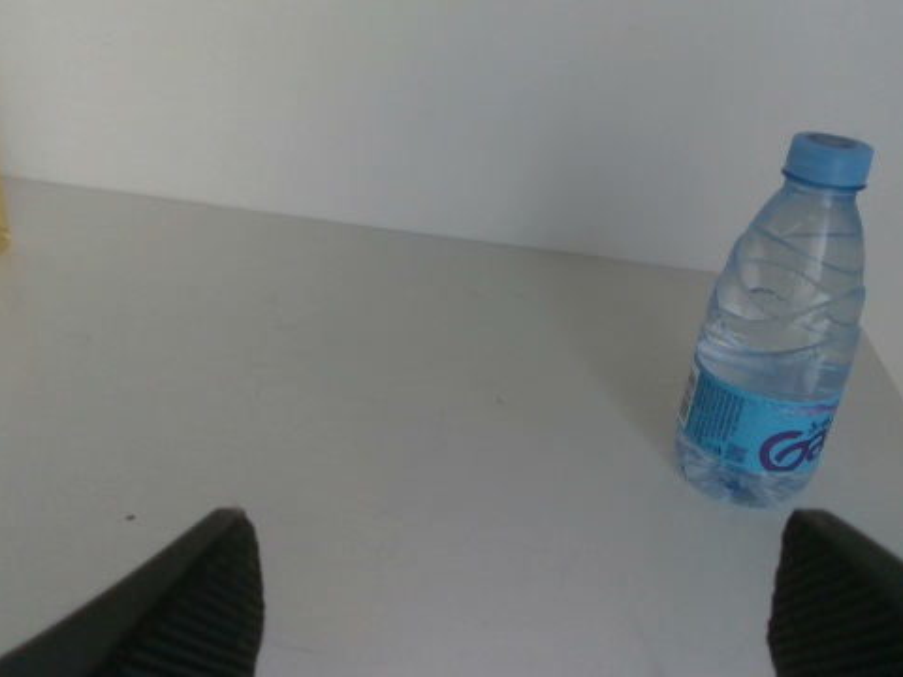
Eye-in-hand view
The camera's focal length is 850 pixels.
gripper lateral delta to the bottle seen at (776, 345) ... 11.5 centimeters right
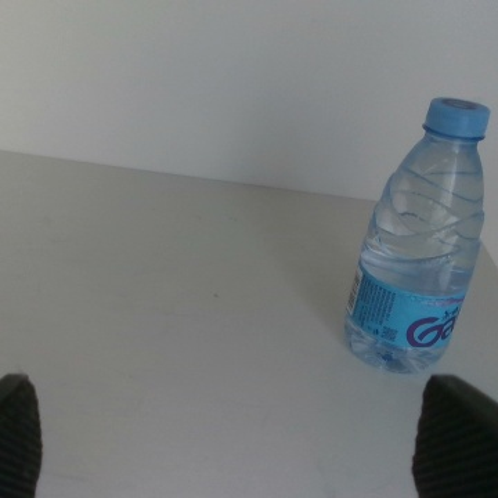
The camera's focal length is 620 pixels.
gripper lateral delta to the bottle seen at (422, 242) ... 11.7 centimeters right
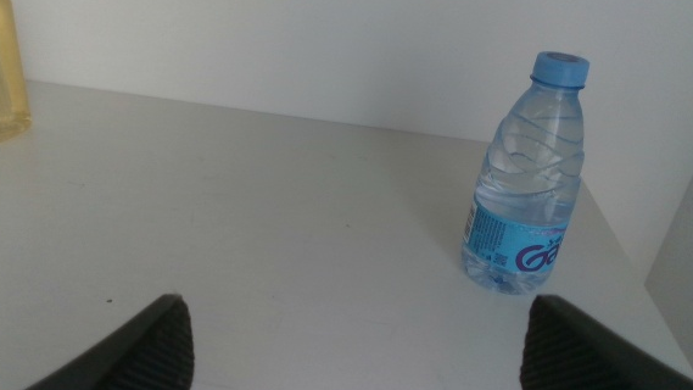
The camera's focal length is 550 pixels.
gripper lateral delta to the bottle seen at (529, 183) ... 11.7 centimeters right
